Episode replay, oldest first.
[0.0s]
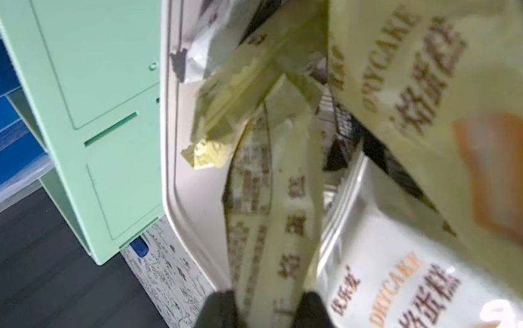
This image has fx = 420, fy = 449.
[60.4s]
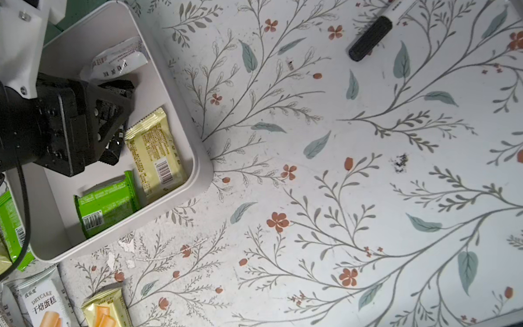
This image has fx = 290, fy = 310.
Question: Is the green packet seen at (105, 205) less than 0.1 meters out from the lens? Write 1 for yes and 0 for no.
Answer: 0

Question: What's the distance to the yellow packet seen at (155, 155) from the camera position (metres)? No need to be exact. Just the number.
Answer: 0.29

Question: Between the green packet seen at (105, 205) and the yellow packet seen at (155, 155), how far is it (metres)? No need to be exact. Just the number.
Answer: 0.07

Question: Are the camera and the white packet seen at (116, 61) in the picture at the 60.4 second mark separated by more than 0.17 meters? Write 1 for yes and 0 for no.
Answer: 1

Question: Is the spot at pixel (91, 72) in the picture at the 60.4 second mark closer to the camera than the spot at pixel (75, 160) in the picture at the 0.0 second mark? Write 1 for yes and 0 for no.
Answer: 0

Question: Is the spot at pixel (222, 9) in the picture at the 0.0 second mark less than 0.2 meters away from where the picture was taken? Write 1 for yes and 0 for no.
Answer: 1

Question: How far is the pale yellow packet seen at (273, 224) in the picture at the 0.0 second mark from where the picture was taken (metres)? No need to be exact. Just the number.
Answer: 0.09

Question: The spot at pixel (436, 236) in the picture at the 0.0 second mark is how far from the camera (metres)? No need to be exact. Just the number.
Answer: 0.11

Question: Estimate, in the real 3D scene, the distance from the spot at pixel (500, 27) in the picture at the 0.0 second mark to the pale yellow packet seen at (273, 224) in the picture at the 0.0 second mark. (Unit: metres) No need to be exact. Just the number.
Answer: 0.06

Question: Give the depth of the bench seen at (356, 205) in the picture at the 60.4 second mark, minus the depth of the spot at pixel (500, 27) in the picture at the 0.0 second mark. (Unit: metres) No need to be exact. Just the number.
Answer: 0.23

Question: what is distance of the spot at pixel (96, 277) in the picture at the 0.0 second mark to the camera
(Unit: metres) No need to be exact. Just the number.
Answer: 0.81

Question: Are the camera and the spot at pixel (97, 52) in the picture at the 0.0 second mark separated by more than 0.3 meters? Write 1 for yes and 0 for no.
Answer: 0

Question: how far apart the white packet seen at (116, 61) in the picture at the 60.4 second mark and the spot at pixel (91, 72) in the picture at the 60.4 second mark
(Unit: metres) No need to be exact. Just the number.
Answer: 0.04

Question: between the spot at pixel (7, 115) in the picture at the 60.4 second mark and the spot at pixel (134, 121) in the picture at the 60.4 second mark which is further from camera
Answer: spot at pixel (134, 121) in the picture at the 60.4 second mark

